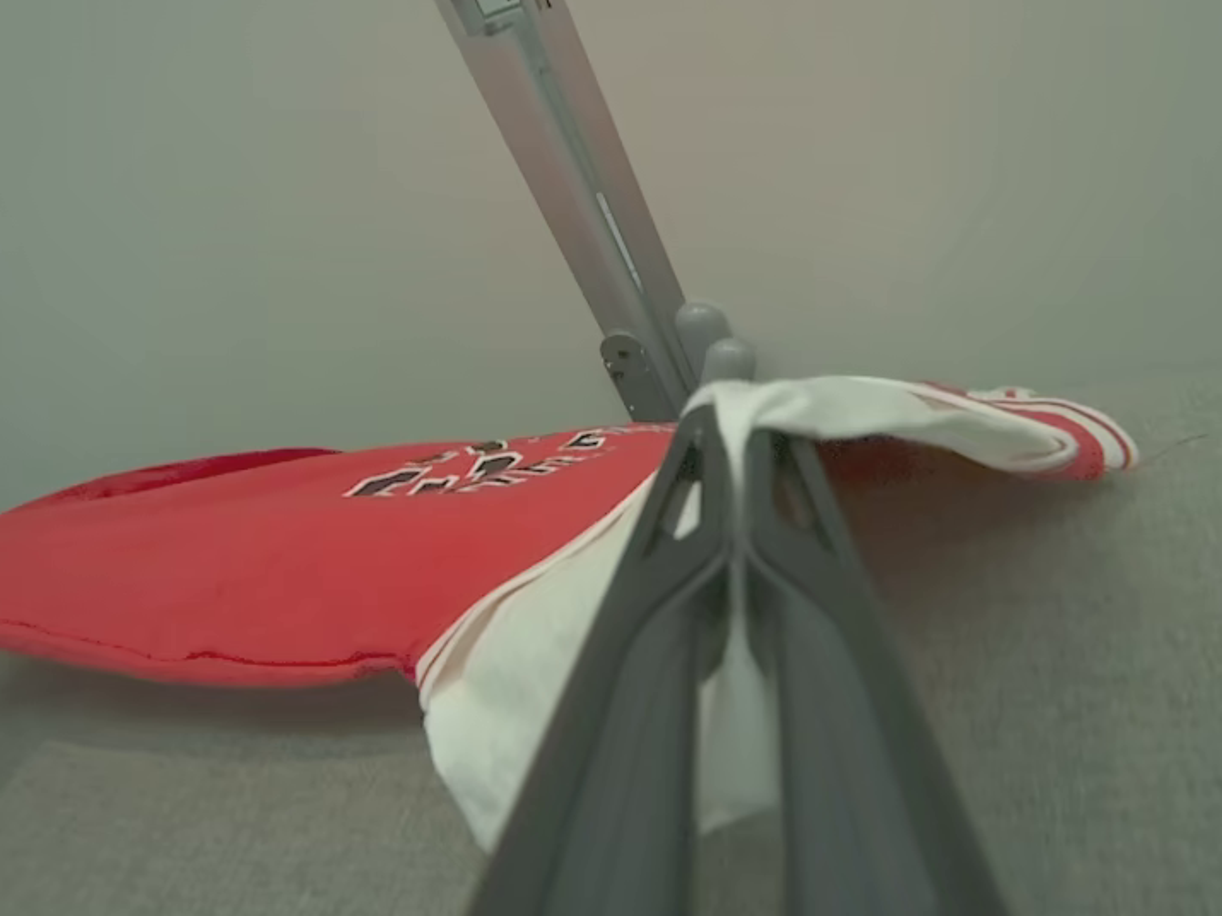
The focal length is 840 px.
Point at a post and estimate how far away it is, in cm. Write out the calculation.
Location: (518, 72)
Opposite edges: (479, 90), (582, 40)
Size in the image = sqrt((582 - 479)^2 + (90 - 40)^2) = 114 px
True size: about 7.5 cm
Depth = focal length * true size / size in the image = 840 * 7.5 / 114 = 55.3 cm
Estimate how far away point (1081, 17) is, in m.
0.452
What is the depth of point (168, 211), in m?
0.635
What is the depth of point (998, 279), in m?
0.551
